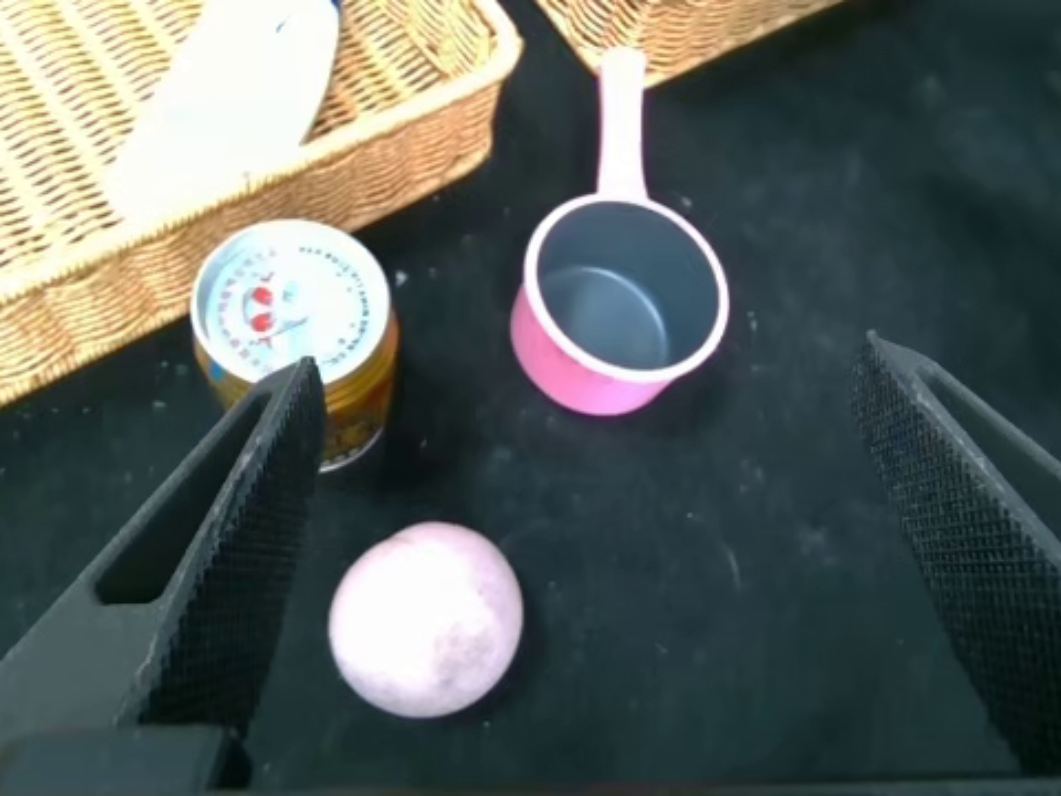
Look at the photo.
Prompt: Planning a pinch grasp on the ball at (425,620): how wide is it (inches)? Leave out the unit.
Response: 2.7

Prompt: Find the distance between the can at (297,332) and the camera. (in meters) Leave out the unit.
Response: 0.224

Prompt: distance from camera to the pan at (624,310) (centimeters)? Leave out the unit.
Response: 34.9

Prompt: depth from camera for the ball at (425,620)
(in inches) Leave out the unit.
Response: 9.4

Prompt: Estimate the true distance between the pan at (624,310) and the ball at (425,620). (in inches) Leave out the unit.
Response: 7.1

